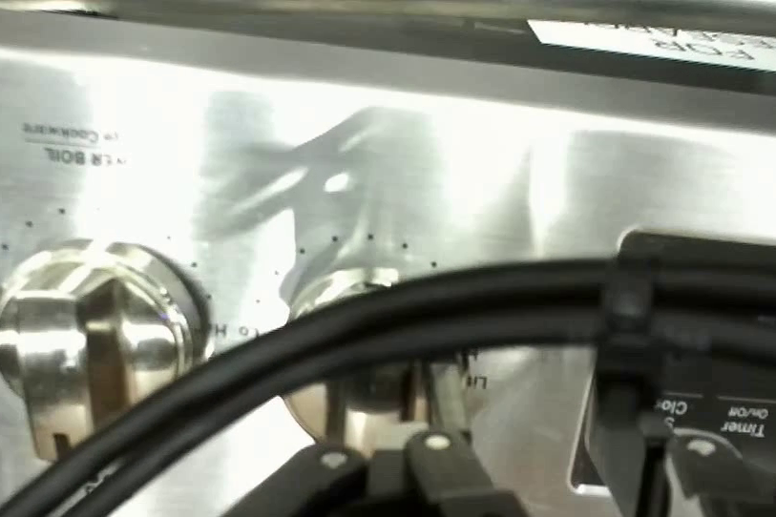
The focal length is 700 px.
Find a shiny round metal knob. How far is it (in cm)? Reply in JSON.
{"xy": [98, 316], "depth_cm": 16.4}
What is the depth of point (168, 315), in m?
0.175
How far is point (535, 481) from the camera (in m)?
0.213
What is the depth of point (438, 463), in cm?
12.2
